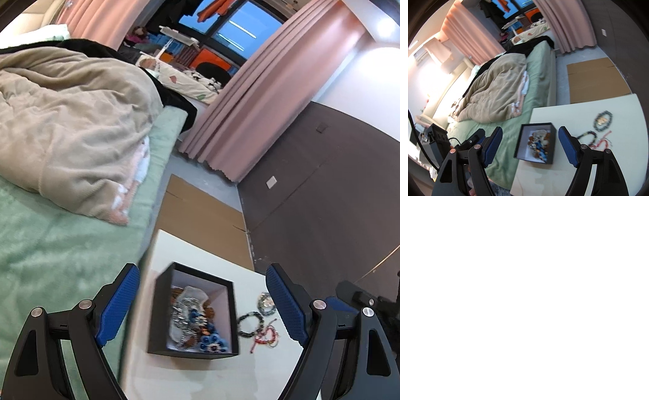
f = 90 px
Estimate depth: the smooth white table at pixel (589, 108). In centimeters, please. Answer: 26.4
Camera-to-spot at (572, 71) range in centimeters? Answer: 105.4
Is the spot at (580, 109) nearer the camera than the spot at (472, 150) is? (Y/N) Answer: N
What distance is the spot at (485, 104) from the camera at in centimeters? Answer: 52.2
